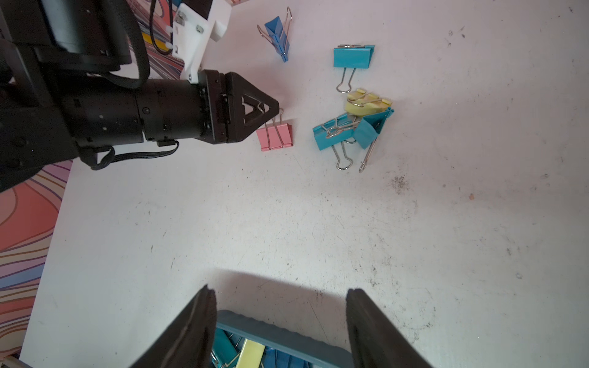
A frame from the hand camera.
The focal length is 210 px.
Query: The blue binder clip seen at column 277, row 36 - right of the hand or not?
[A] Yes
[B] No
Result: [B]
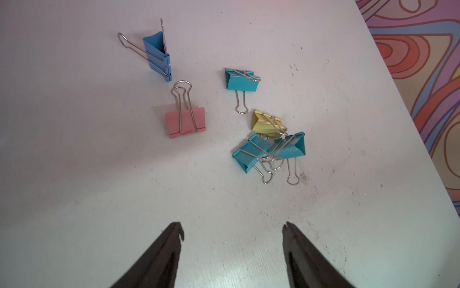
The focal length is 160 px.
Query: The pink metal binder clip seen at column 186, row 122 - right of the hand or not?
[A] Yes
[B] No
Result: [B]
